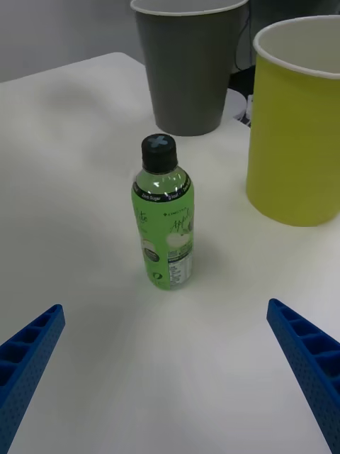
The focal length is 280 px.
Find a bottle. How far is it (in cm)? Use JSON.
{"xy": [162, 201], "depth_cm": 25.3}
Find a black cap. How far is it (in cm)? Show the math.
Position in the image: (157, 153)
Endpoints: (157, 134), (161, 173)
Apparent size = √((161 - 157)² + (173 - 134)²) = 39 px
Physical size ≈ 3.4 cm
Depth = focal length × physical size / apparent size = 280 × 3.4 / 39 = 24.4 cm
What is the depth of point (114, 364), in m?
0.314
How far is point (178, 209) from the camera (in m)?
0.261
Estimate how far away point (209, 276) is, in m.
0.387
